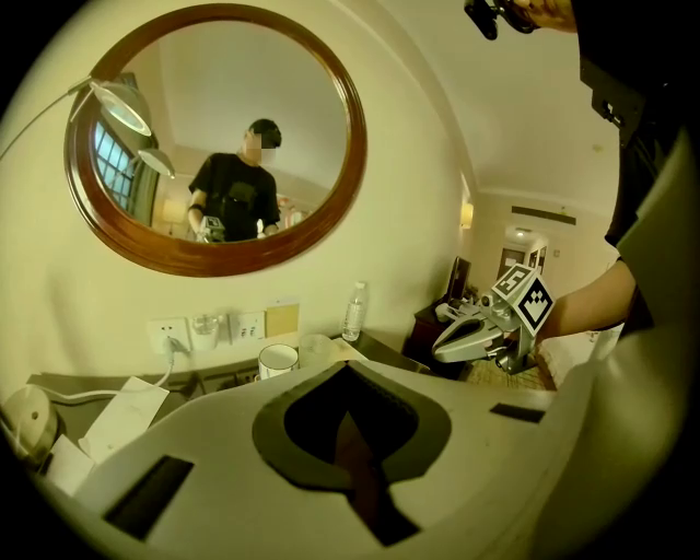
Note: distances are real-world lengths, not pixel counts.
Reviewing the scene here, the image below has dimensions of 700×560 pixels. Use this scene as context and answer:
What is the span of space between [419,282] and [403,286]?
0.28 meters

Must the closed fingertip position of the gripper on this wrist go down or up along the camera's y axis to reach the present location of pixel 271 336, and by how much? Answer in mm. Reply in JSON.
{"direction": "down", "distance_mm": 119}

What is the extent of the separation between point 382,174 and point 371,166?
0.07 meters

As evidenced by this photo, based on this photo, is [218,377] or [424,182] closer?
[218,377]

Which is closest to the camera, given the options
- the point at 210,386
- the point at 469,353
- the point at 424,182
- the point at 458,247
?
the point at 469,353

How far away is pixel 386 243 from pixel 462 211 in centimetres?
195.1

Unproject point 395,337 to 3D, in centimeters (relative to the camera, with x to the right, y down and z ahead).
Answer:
(35.8, 42.3, 108.5)

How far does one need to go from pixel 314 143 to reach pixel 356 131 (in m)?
0.18

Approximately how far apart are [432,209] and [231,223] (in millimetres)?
1221

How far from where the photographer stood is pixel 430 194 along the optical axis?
98.8cm

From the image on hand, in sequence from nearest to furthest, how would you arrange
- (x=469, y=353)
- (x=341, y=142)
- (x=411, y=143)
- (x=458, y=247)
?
(x=469, y=353) → (x=341, y=142) → (x=411, y=143) → (x=458, y=247)

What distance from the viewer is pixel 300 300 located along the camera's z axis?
48.3 centimetres

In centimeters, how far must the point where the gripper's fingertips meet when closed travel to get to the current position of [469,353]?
20.7

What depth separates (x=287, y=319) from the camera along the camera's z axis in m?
0.47

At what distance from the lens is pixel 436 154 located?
0.98 metres

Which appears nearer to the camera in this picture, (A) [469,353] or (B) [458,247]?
(A) [469,353]

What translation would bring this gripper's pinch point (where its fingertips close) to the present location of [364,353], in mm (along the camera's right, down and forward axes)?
(62, 209, 419)

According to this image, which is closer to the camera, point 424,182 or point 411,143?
point 411,143

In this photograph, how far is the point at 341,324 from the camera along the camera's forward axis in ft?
2.10

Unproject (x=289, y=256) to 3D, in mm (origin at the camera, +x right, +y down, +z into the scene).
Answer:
(-138, -52, 402)

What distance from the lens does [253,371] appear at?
0.41 m

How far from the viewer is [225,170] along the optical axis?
0.27m

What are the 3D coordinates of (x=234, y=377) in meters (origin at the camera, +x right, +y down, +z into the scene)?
(-0.311, 0.287, 0.375)

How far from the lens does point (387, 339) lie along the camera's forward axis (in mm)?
1000

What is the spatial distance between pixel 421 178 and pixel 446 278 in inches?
55.29

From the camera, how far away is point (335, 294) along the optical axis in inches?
22.78

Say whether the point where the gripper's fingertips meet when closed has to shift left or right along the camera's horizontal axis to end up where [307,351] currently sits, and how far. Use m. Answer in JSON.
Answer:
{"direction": "left", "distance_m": 0.085}
